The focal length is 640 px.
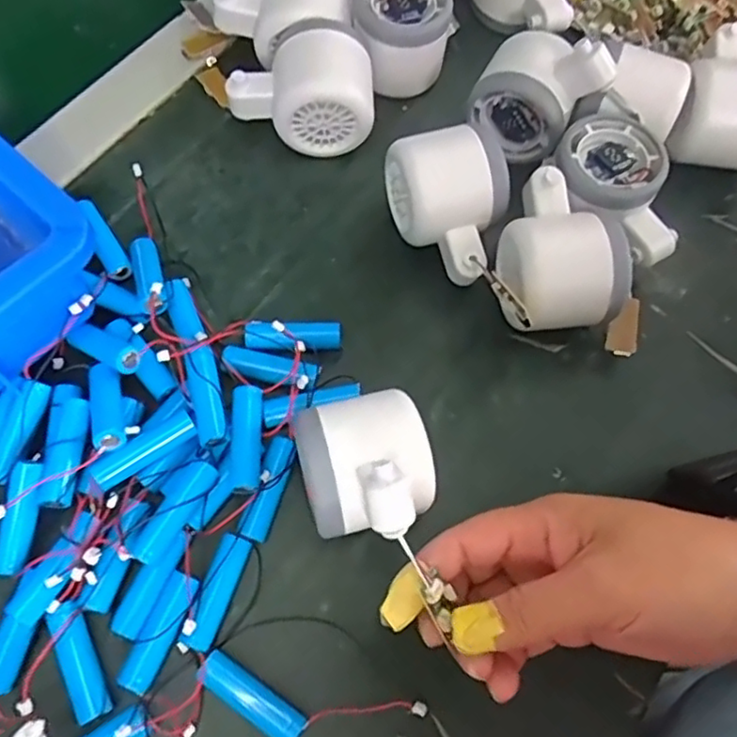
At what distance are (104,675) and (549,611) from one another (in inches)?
7.53

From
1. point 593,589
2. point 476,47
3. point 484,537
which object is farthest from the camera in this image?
point 476,47

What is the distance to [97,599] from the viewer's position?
0.286 metres

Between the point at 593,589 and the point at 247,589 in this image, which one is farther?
the point at 247,589

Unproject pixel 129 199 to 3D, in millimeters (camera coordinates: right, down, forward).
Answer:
(-140, -99, 377)

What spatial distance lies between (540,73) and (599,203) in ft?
0.280

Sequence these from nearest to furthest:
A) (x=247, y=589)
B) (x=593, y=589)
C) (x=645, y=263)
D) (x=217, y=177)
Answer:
(x=593, y=589) < (x=247, y=589) < (x=645, y=263) < (x=217, y=177)

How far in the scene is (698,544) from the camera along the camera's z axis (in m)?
0.237

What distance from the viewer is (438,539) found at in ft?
0.884

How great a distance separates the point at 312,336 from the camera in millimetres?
338

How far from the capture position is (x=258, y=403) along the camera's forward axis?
1.037 ft

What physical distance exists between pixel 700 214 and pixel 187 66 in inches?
13.28

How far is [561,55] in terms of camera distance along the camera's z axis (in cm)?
36.0

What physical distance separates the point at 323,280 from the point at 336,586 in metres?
0.166

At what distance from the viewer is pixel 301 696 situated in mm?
286

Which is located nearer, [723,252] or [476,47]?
[723,252]

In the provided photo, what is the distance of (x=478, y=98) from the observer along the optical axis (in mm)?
381

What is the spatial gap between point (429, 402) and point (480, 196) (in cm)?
11.3

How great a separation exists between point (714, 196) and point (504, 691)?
321mm

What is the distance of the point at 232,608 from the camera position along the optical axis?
0.971ft

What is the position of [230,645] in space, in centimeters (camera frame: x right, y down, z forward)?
(-6.2, 12.5, 29.0)

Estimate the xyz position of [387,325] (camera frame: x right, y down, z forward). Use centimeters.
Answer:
(1.1, -2.4, 35.6)

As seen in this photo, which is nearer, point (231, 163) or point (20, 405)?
point (20, 405)
